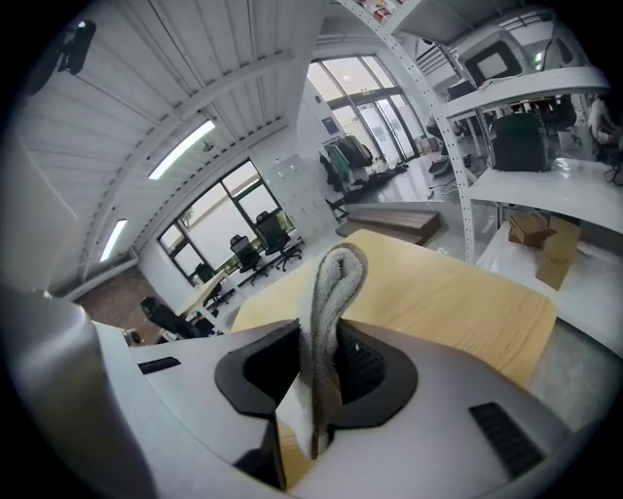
[INFO] the spot at pixel x=343, y=132 camera distance (feet): 10
[INFO] depth reading for the spot at pixel x=194, y=234 (feet): 11
[INFO] camera-nearest of the cloth at x=327, y=313 and the spot at pixel x=441, y=339: cloth at x=327, y=313
[INFO] camera-to-spot at pixel x=202, y=189 distance (feet): 10
[INFO] the spot at pixel x=209, y=147 distance to camera (feet): 6
[INFO] camera-to-spot at pixel x=383, y=127 distance (feet): 12
[INFO] distance between the spot at pixel x=383, y=127 and the cloth at x=327, y=313 (feet): 18
